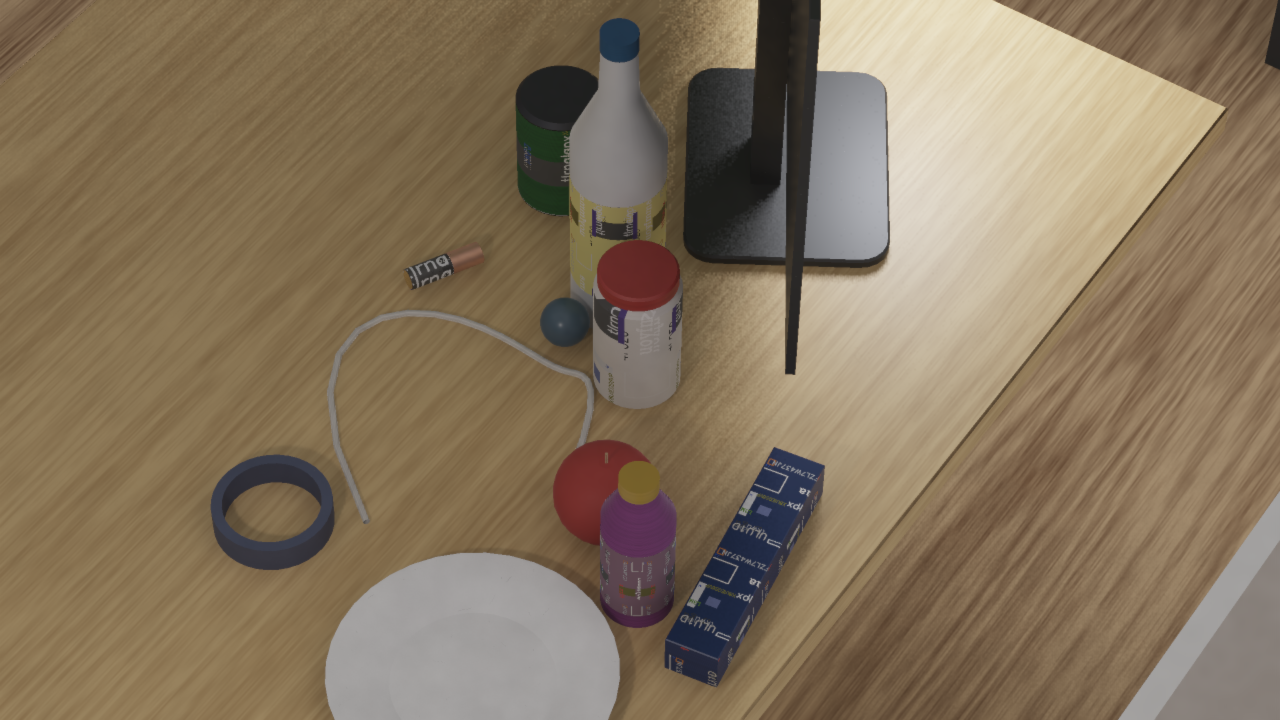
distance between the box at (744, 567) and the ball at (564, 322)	28 centimeters.
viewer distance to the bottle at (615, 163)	257 centimeters.
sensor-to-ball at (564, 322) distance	268 centimeters.
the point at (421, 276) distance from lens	273 centimeters.
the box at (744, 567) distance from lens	252 centimeters.
